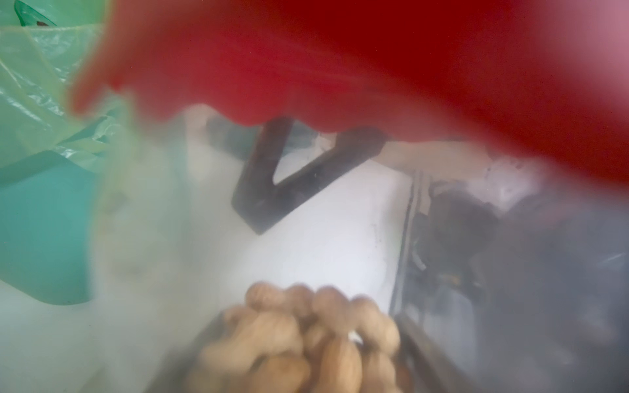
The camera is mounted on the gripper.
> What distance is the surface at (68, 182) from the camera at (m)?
0.165 m
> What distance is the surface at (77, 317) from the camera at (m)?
0.245 m
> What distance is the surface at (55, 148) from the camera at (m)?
0.127 m
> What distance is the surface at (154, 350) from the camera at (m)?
0.241 m
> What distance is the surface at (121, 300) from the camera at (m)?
0.264 m
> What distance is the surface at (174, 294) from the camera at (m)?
0.281 m
